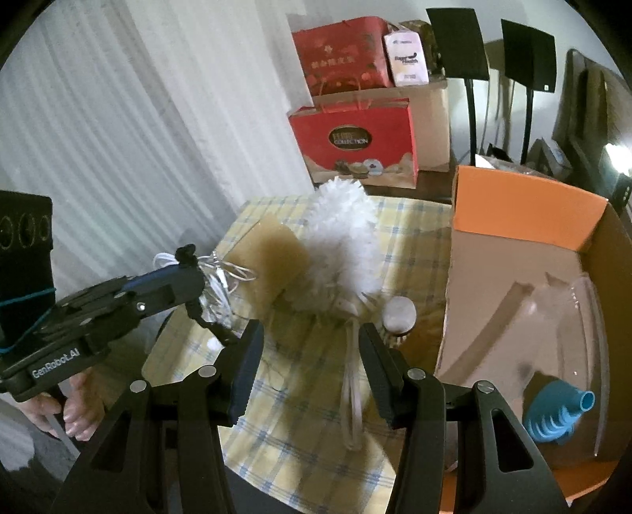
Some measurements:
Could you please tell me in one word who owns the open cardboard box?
Unknown.
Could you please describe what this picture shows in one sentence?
A robot gripper's black jaws reach over a table with a plaid cloth holding a fluffy white duster, a bundle of white cable and other items, with an open cardboard box on the right, red gift boxes behind, and another robot arm and a person's hand on the left.
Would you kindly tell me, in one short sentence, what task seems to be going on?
The robot seems to be getting ready to pick up items from the table, perhaps to put them in the open box.
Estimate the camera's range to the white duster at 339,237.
0.256 meters
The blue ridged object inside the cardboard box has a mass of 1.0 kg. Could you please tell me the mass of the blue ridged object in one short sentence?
The blue ridged object has a mass of 1.0 kg.
